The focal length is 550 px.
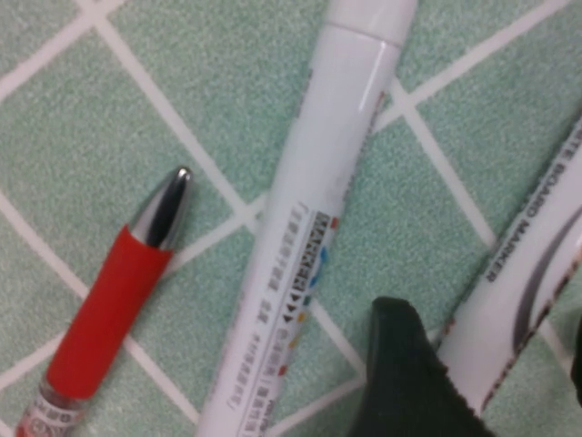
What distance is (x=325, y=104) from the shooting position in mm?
99

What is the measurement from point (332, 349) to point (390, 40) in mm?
64

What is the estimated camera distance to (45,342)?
4.77 inches

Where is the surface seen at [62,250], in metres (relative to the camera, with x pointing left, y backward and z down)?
(0.045, -0.112, 0.005)

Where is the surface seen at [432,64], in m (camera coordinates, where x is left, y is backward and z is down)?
(-0.027, -0.102, -0.030)

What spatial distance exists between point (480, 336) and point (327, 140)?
0.162ft

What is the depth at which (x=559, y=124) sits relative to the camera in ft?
0.346

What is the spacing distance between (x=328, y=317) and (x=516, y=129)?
53mm

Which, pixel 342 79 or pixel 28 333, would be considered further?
pixel 28 333

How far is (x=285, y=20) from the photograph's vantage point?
100 millimetres

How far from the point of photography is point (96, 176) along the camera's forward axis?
4.21 inches

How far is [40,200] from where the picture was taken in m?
0.108

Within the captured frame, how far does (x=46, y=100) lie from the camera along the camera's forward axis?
0.337 feet

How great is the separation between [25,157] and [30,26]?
0.078ft

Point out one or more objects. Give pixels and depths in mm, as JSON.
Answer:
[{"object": "all-white marker", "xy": [314, 219], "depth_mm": 104}, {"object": "red pen", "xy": [110, 310], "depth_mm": 110}]

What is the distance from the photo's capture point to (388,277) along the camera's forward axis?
11.5 centimetres

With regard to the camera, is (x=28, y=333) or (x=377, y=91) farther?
(x=28, y=333)
